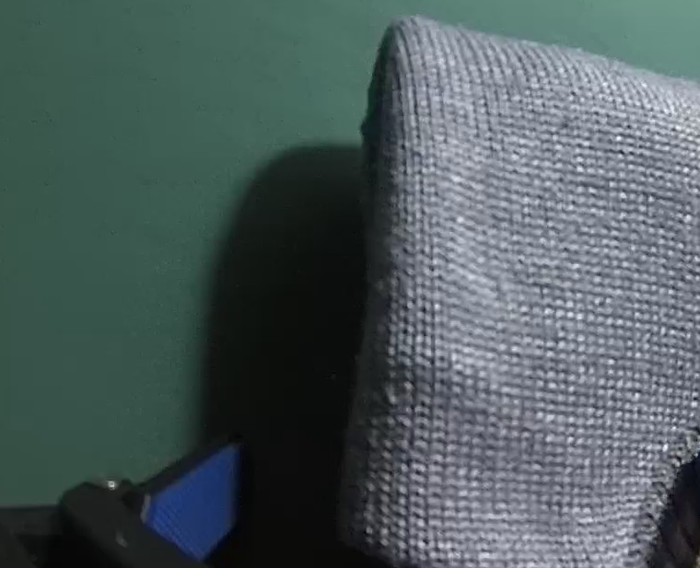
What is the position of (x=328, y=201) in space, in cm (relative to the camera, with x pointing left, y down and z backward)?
(0.6, -2.4, -19.6)

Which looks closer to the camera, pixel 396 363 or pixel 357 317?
pixel 396 363

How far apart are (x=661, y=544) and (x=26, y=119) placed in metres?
0.20

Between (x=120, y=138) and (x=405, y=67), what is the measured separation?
9.2cm

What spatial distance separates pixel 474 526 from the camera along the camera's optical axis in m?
0.12

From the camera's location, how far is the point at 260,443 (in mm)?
167

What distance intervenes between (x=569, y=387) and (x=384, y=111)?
0.07m

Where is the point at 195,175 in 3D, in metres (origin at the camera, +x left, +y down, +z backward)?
(0.044, -0.030, -0.192)

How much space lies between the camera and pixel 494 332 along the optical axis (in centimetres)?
12.8

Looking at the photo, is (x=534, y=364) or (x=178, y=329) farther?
(x=178, y=329)

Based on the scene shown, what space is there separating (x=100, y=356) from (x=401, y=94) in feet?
0.32

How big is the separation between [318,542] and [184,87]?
0.14 metres

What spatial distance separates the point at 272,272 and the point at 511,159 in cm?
7.4

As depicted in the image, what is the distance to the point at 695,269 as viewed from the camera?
0.492 feet

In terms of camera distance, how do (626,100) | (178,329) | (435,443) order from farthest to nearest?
1. (178,329)
2. (626,100)
3. (435,443)

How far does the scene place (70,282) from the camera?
0.568 feet

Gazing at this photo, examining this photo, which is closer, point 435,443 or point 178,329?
point 435,443

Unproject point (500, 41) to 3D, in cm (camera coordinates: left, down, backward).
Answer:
(-3.5, -6.0, -15.9)

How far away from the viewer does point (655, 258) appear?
0.15 metres

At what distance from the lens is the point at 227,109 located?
0.660 ft

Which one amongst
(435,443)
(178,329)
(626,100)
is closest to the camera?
(435,443)

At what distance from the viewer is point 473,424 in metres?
0.12

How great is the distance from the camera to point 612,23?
25.3cm
